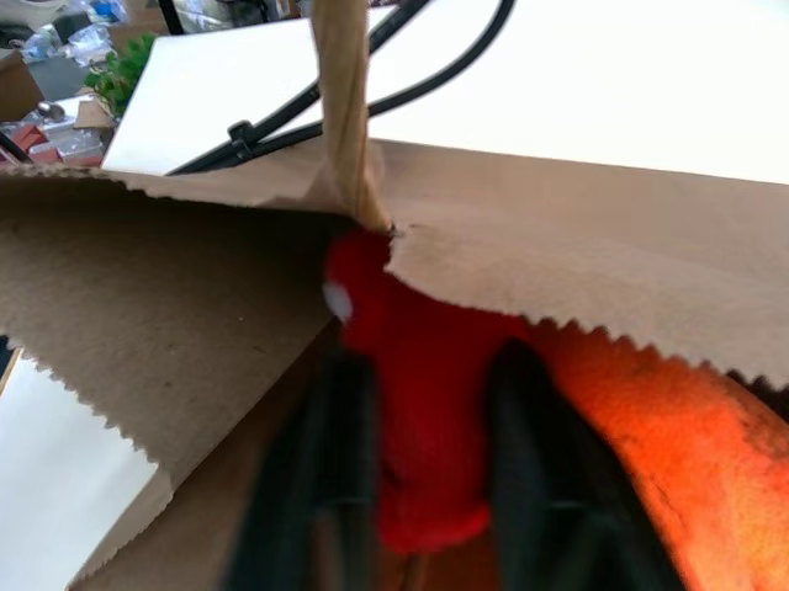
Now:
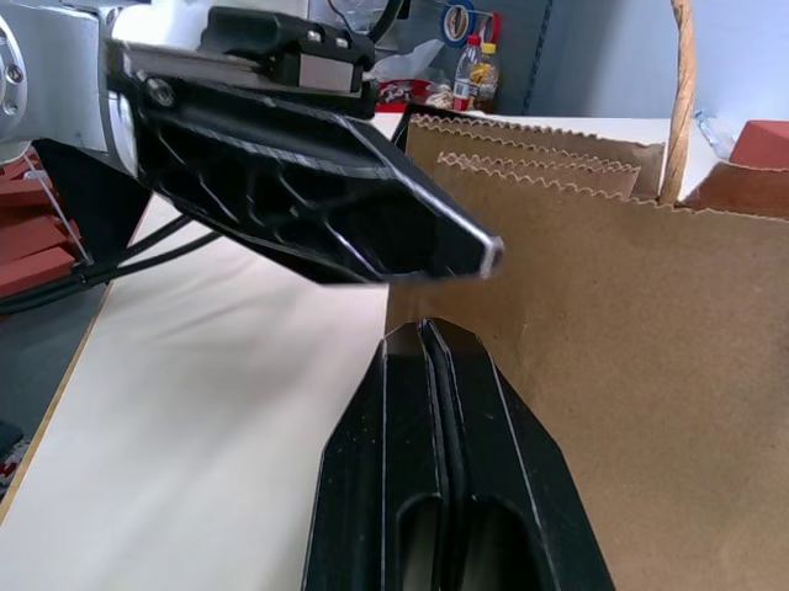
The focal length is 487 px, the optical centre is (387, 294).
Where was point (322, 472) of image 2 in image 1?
on the gripper
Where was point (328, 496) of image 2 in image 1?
on the gripper
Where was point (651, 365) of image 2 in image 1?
out of view
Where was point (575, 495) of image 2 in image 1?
on the gripper
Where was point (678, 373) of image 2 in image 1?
out of view
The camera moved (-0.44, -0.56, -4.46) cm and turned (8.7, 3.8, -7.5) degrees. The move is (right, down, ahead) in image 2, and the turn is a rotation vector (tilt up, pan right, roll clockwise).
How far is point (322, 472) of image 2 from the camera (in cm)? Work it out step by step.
In image 1: it moves with the camera, so can't triangulate
Depth by eye: about 6.0 cm
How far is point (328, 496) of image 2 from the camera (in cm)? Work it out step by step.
In image 1: it moves with the camera, so can't triangulate
Depth by eye: about 5.7 cm
